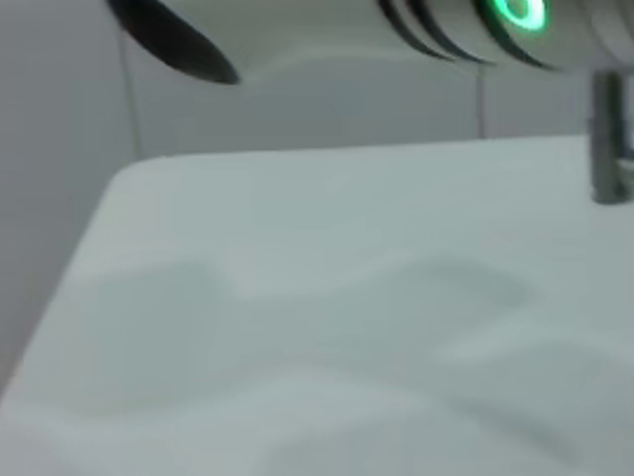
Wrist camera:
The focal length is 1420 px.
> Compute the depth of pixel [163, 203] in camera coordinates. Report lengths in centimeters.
The depth is 66.1 cm.
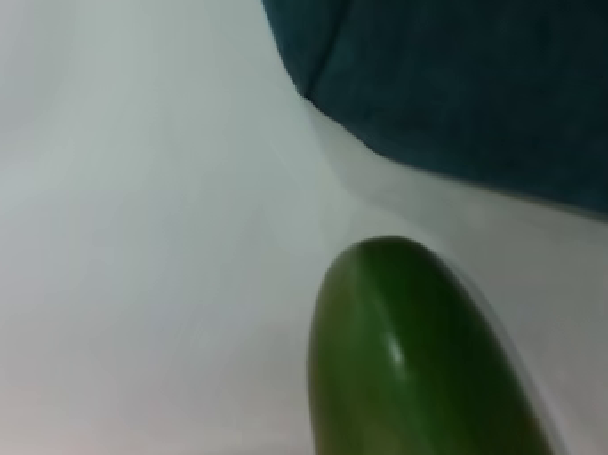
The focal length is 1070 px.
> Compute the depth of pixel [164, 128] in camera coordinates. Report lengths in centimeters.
The depth is 27.4 cm.
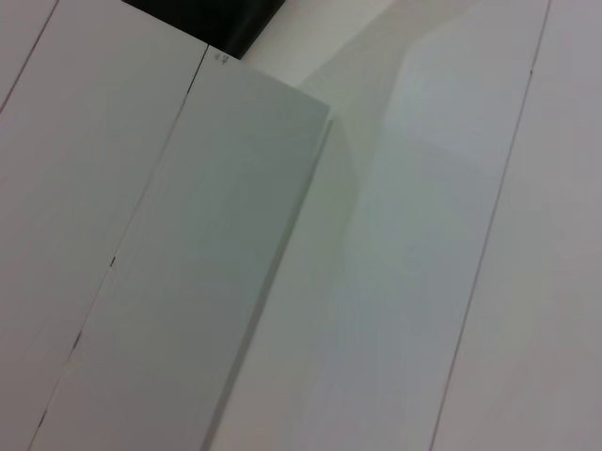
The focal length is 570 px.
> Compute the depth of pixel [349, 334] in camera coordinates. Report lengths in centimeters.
The depth is 90.1 cm.
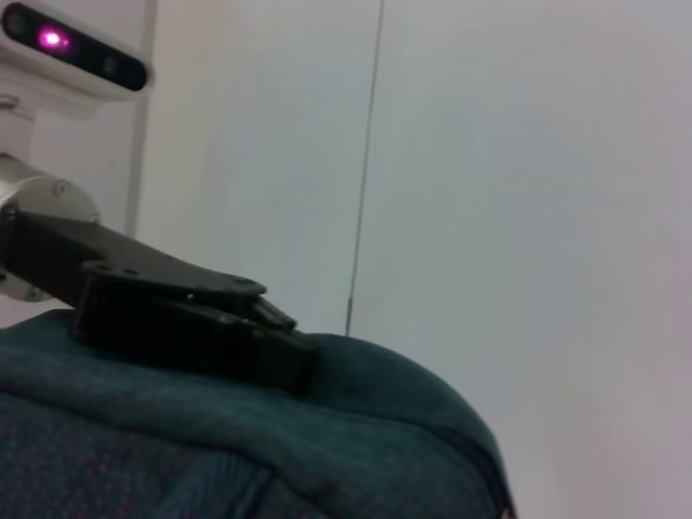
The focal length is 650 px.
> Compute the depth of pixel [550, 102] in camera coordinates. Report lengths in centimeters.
The depth is 48.2 cm.
